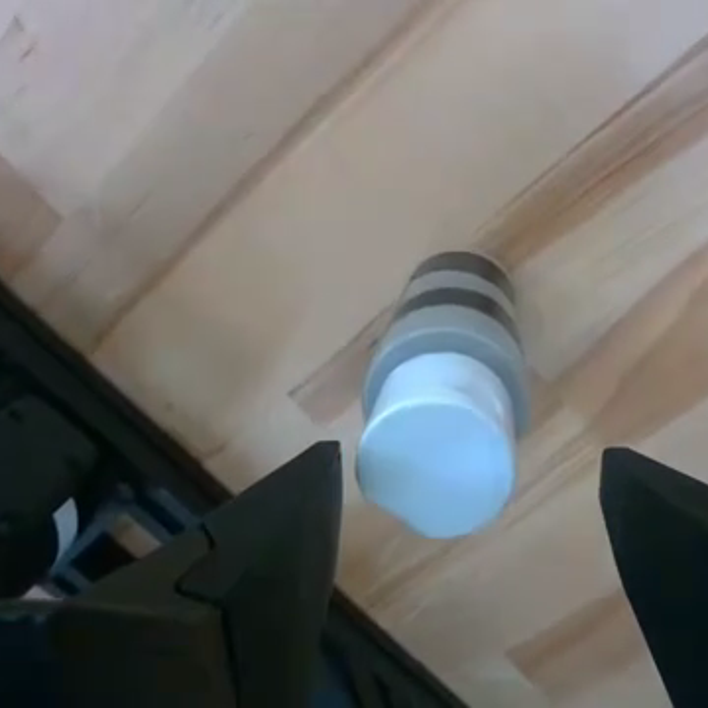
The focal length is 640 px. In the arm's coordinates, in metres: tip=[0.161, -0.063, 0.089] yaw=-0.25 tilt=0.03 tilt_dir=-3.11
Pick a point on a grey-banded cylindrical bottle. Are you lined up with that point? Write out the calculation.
Grey-banded cylindrical bottle: pixel (445, 396)
Going straight down, the gripper lands at: (473, 470)
Error right in the picture: about -0.005 m
Error up in the picture: about 0.015 m
Picture right, in the arm's axes = (cos(yaw), sin(yaw)) = (cos(-0.25), sin(-0.25)) = (0.969, -0.247)
Picture up, in the arm's axes = (-sin(yaw), cos(yaw)) = (0.247, 0.969)
Move = error right * picture right + error up * picture up = -0.005 * (0.969, -0.247) + 0.015 * (0.247, 0.969) = (-0.001, 0.016) m
New position = tip + move = (0.161, -0.063) + (-0.001, 0.016) = (0.160, -0.047) m
Distance to move = sqrt((-0.001)^2 + 0.016^2) = 0.016 m
Lined up (within 0.02 m)? 0.016 < 0.02, so yes
